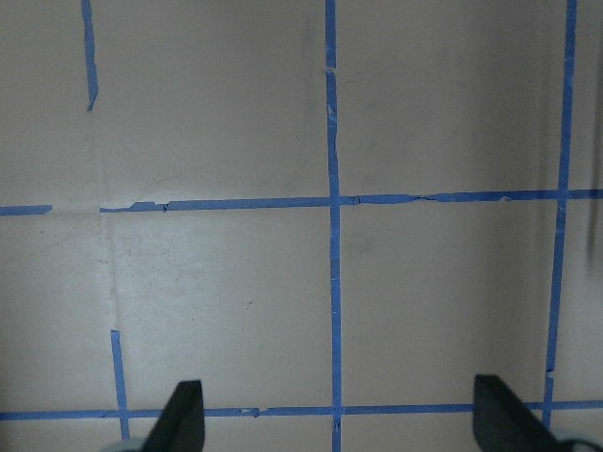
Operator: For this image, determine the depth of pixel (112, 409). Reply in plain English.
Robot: In camera coordinates, pixel (112, 409) has a depth of 515 mm.
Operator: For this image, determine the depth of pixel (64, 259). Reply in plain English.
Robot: In camera coordinates, pixel (64, 259) has a depth of 487 mm.
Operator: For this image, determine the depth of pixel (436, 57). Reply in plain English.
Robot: In camera coordinates, pixel (436, 57) has a depth of 444 mm.
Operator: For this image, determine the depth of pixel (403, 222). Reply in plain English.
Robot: In camera coordinates, pixel (403, 222) has a depth of 472 mm.
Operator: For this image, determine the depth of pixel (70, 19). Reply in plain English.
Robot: In camera coordinates, pixel (70, 19) has a depth of 445 mm.
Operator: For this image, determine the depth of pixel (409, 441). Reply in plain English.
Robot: In camera coordinates, pixel (409, 441) has a depth of 514 mm.
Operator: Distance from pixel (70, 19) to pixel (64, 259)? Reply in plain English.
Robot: A straight line from pixel (64, 259) to pixel (70, 19) would be 250 mm long.
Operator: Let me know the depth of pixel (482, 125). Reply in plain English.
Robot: Pixel (482, 125) lies at roughly 454 mm from the camera.
